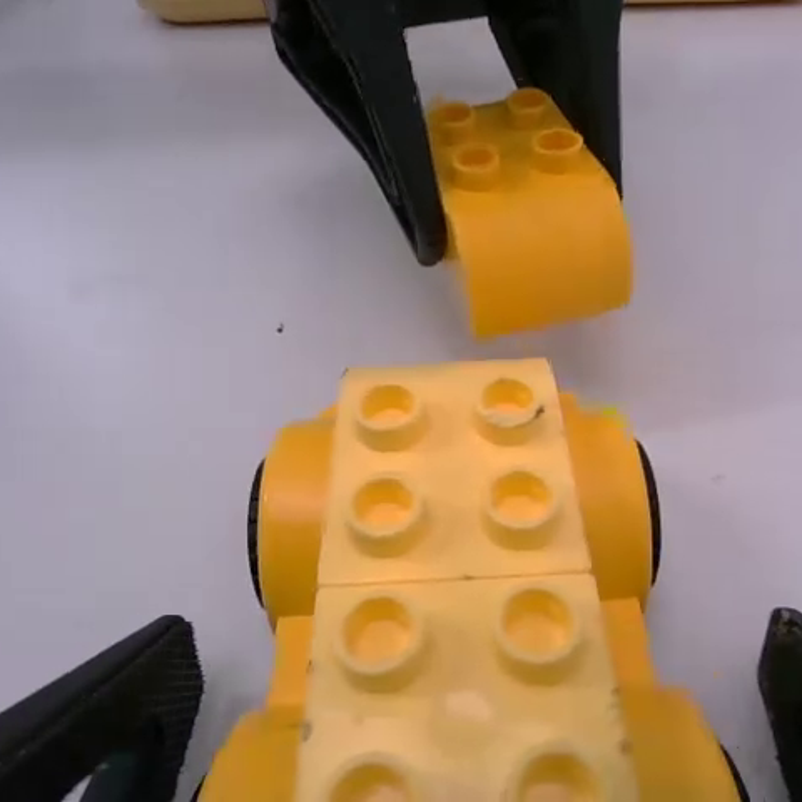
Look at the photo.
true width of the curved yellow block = 0.033 metres
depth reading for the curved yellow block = 0.119 metres
